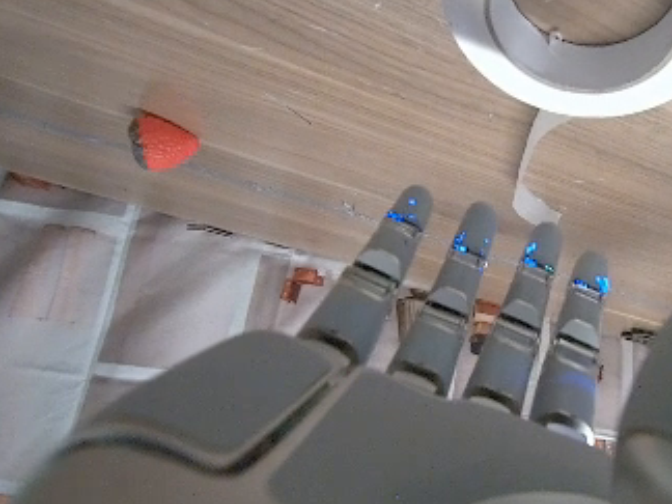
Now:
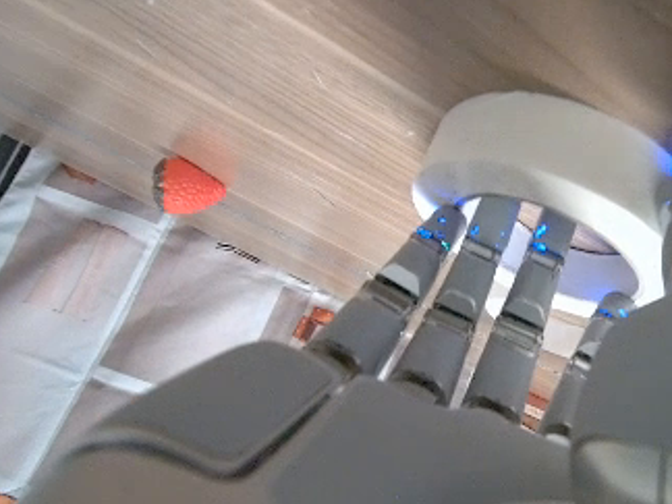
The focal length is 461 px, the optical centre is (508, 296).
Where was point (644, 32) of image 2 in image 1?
out of view
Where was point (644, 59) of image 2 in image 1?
out of view
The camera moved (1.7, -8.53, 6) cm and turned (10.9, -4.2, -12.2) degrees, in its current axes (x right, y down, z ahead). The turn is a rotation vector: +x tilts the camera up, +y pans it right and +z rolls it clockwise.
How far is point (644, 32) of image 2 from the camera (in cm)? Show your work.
Same point in image 1: out of view, so can't triangulate
Estimated depth ≈ 7.7 cm
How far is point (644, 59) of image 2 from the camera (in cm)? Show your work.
Same point in image 1: out of view, so can't triangulate
Estimated depth ≈ 8.1 cm
